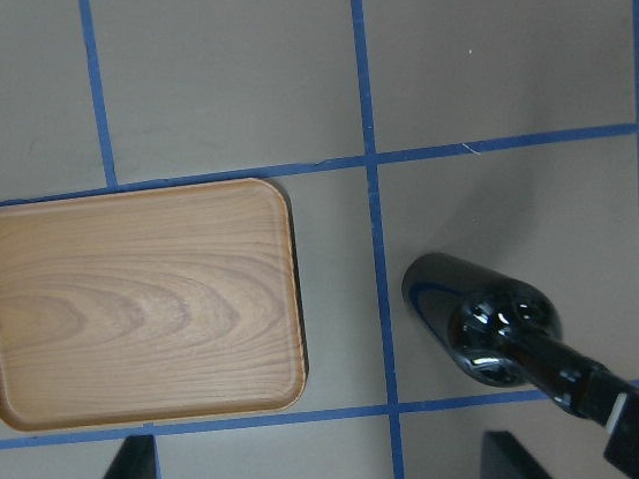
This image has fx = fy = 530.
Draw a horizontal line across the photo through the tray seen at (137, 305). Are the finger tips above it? No
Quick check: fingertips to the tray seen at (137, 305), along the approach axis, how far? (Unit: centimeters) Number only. 35.6
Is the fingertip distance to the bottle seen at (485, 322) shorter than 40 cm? Yes
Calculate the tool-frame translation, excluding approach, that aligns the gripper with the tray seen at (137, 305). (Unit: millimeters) left: 146 / down: 32
